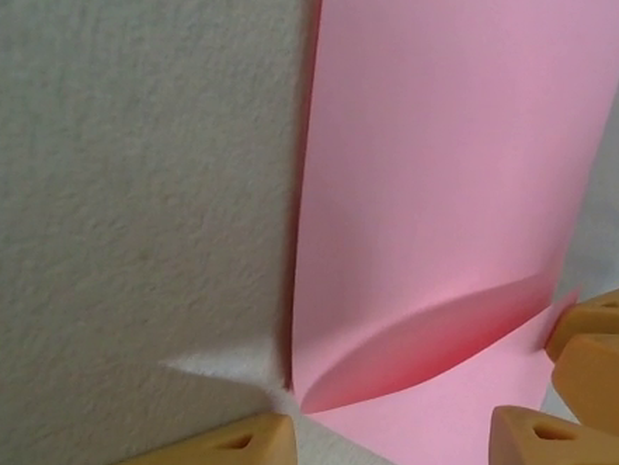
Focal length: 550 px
Operator: I need to know whether the paper at (477, 17) is less than 10 centimetres from the hand's fingertips.
Robot: yep
